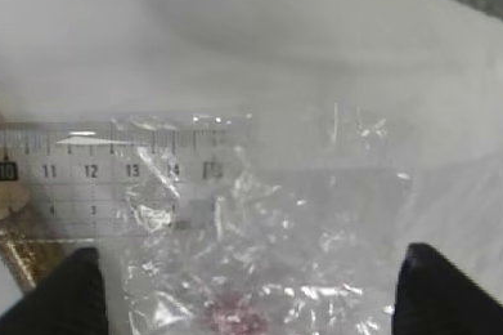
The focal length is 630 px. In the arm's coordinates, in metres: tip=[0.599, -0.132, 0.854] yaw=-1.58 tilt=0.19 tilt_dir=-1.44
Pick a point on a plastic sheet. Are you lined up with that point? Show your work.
Plastic sheet: pixel (278, 271)
Going straight down, the gripper lands at: (215, 173)
Offset right in the picture ≈ 0.021 m
Offset up in the picture ≈ -0.044 m
Picture right, in the arm's axes = (cos(yaw), sin(yaw)) = (cos(-1.58), sin(-1.58)) = (-0.009, -1.000)
Picture up, in the arm's axes = (-sin(yaw), cos(yaw)) = (1.000, -0.009)
Move = offset right × picture right + offset up × picture up = 0.021 × (-0.009, -1.000) + (-0.044) × (1.000, -0.009) = (-0.044, -0.021) m
Target = tip + move = (0.599, -0.132) + (-0.044, -0.021) = (0.555, -0.153) m
Length of the move = √((-0.044)² + (-0.021)²) = 0.049 m
Lined up (within 0.02 m)? 0.049 ≥ 0.02, so no
